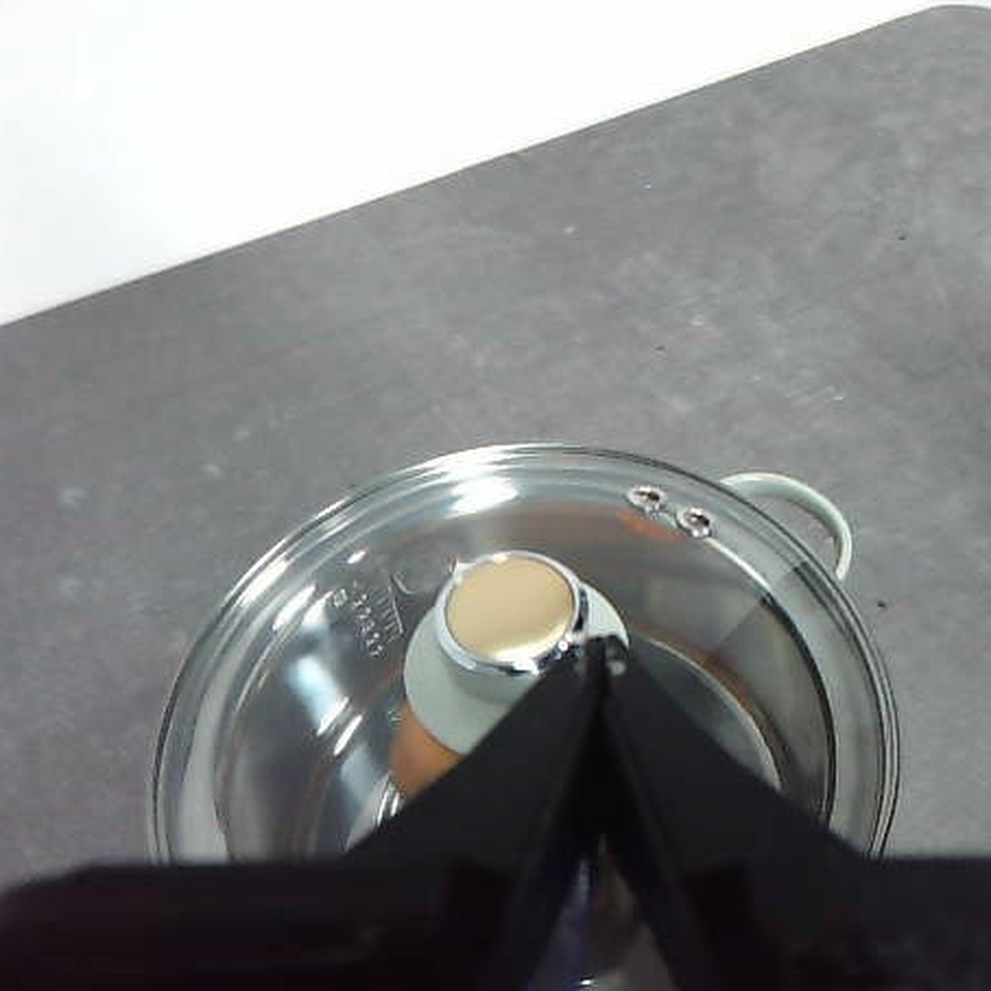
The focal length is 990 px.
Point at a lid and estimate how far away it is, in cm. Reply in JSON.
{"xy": [791, 669], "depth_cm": 37.7}
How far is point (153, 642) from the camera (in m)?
0.52
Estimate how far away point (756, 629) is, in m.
0.39
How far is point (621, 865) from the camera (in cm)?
10.5
